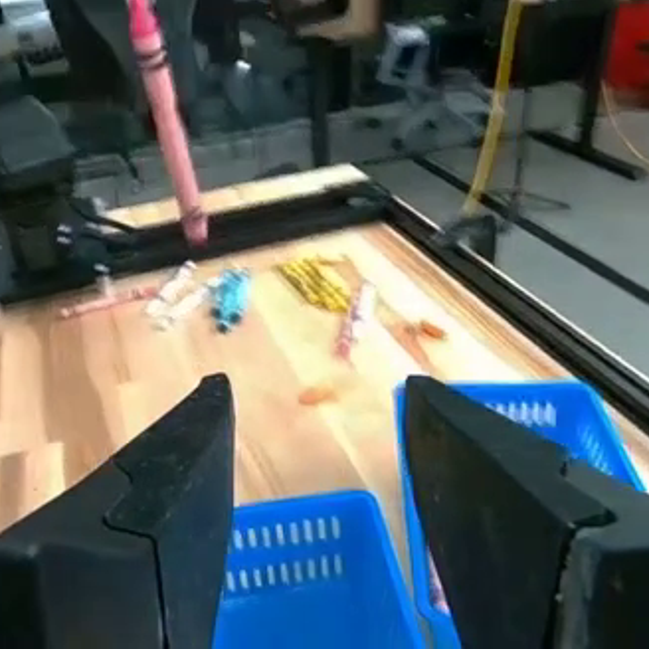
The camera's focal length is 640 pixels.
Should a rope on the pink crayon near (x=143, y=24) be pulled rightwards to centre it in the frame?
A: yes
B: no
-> A
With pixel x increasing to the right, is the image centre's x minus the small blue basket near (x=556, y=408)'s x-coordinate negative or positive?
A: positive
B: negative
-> B
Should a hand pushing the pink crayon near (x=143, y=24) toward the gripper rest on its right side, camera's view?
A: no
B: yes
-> A
